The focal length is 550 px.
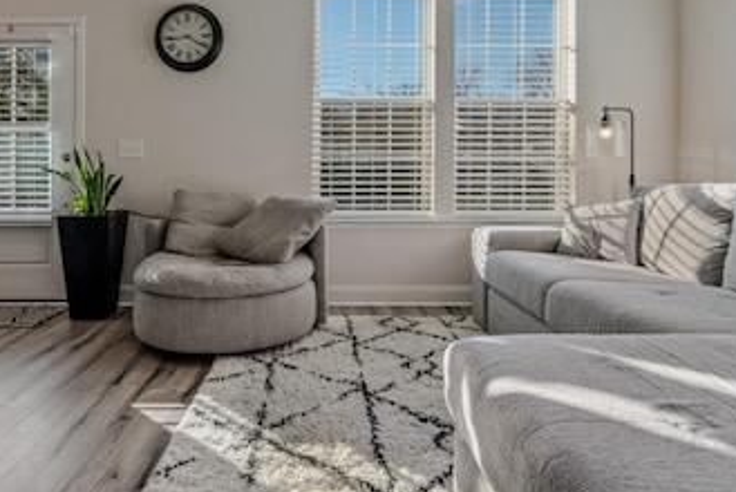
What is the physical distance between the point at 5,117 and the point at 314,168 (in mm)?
2264

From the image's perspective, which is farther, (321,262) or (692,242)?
(321,262)

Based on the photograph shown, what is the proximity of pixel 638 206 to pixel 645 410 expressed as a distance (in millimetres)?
2329

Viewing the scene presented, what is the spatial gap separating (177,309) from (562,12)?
3328 mm

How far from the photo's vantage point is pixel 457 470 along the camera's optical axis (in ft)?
5.23

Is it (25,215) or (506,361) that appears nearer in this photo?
(506,361)

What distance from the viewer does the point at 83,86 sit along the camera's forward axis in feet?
11.7

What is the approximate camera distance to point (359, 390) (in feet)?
8.23

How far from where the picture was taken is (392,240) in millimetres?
4003

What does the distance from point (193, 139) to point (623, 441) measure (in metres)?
3.38

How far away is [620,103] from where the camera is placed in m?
4.06

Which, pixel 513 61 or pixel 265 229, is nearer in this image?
pixel 265 229

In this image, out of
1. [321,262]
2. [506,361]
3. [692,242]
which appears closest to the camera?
[506,361]

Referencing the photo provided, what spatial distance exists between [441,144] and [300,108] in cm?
105

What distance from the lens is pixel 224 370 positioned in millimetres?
2676

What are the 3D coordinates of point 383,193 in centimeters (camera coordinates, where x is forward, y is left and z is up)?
(400, -9, 41)

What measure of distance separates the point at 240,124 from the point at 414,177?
1322mm

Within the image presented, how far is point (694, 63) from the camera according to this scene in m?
3.91

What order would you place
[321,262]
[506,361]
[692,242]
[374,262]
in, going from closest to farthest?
[506,361]
[692,242]
[321,262]
[374,262]

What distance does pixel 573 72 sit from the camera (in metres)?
3.99

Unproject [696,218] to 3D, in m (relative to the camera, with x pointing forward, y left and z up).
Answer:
(2.83, -1.54, 0.16)

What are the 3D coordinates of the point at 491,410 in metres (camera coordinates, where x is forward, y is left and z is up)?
(1.24, -0.24, -0.33)

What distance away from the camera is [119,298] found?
148 inches
